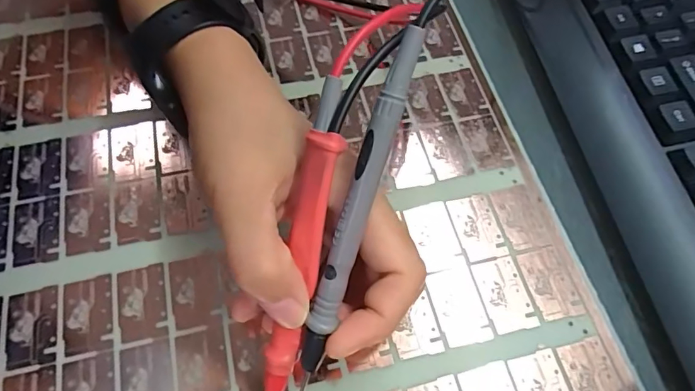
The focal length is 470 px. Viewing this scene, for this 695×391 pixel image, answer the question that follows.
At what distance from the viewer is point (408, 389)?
202 mm

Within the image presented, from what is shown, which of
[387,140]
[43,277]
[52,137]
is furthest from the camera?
[52,137]

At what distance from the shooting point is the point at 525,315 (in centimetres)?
21.9

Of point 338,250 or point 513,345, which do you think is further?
point 513,345

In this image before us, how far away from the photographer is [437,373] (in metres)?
0.205

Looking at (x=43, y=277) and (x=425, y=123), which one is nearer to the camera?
(x=43, y=277)

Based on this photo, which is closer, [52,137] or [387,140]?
[387,140]

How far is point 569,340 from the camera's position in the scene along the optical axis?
0.213 meters

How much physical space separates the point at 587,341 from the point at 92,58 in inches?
12.29

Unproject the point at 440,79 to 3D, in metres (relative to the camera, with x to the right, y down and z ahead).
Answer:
(0.057, -0.071, 0.286)

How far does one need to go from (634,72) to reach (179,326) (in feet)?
0.893

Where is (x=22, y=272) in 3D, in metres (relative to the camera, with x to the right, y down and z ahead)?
(-0.155, 0.037, 0.225)

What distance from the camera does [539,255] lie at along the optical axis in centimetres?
23.4

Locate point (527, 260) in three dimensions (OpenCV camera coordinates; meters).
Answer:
(0.090, 0.033, 0.232)

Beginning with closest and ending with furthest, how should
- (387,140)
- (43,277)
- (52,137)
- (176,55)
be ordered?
(387,140) → (176,55) → (43,277) → (52,137)

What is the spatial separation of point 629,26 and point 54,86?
33.6 centimetres

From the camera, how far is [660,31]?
267 millimetres

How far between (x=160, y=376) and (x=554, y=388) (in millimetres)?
174

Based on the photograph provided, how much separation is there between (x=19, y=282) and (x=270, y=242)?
14.3 cm

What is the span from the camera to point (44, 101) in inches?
10.73

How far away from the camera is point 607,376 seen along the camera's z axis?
206 millimetres

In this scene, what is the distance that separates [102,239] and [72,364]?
2.35 inches

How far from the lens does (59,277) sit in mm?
224
